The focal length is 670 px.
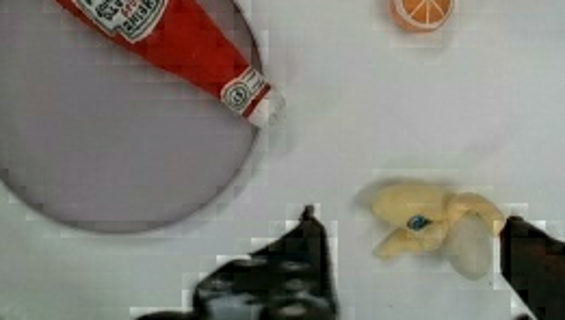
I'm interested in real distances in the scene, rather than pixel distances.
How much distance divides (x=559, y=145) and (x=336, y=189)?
0.20m

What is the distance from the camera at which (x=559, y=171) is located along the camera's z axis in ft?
1.94

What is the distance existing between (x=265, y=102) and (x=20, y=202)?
22.9cm

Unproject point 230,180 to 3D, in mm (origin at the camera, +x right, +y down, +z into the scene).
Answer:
(-46, 18, 587)

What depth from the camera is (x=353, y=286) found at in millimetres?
594

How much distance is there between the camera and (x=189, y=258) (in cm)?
59.2

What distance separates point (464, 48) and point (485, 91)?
0.140 feet

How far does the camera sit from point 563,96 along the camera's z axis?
1.932ft

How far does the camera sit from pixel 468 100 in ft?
1.93

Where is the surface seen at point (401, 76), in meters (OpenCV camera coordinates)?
(0.105, -0.074, 0.586)

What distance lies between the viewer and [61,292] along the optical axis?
23.37 inches

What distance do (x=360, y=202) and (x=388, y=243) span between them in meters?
0.04

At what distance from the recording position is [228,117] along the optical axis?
585 millimetres

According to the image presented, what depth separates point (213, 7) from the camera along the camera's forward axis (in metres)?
0.56

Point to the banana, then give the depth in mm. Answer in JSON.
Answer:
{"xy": [431, 223], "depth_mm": 582}
